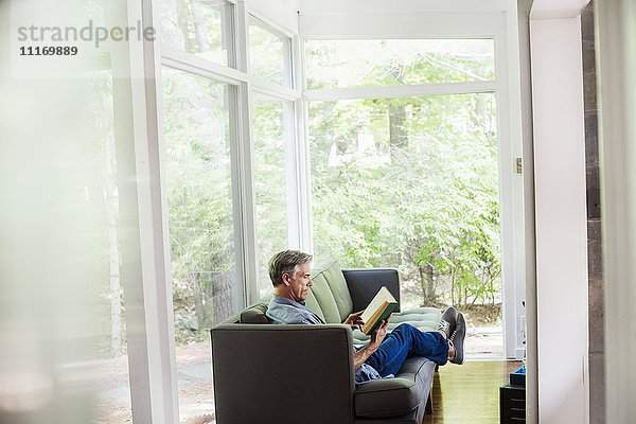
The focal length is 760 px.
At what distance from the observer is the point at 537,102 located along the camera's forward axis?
11.0ft

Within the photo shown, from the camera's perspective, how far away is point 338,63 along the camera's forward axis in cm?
630

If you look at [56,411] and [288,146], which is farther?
[288,146]

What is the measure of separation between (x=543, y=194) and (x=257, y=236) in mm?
2184

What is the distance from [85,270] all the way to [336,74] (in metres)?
3.53

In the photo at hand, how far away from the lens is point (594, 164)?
312 centimetres

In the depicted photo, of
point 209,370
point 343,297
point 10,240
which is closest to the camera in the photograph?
point 10,240

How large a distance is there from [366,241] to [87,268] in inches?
136

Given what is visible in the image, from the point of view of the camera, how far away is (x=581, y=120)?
3.29 m

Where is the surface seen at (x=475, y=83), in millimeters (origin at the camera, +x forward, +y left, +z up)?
(6148, -1269, 1038)

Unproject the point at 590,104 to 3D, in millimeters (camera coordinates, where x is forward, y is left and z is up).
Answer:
(2908, -1040, 410)

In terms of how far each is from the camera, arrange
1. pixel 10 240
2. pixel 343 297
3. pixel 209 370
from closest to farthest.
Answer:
1. pixel 10 240
2. pixel 209 370
3. pixel 343 297

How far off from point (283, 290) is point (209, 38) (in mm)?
1501

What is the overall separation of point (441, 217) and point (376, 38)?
1.56m

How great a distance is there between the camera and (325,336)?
3621 mm

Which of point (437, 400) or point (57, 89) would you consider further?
point (437, 400)

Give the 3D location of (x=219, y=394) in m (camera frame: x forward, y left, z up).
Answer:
(3.77, 0.48, -0.90)

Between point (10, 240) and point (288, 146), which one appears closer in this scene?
point (10, 240)

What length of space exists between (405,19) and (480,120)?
1022 millimetres

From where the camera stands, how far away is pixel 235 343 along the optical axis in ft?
12.2

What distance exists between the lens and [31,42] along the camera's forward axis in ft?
10.2

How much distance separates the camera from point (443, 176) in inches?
248

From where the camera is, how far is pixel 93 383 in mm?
3281
